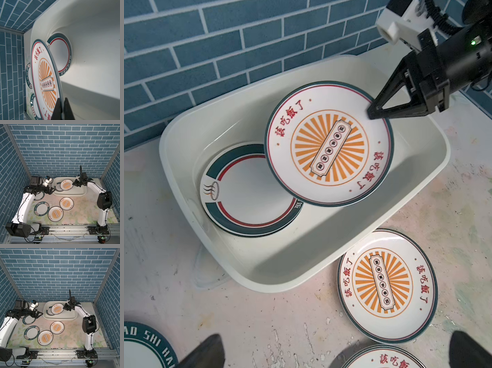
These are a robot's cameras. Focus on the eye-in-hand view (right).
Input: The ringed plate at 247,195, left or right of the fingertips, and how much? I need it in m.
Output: From here, 0.153 m to the left.
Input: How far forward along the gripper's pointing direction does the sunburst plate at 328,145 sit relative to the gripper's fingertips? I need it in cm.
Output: The sunburst plate at 328,145 is 27.1 cm ahead.
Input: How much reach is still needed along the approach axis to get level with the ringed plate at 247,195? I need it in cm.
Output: 32.0 cm in the pointing direction.
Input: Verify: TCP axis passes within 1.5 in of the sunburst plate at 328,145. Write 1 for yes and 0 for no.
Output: 1
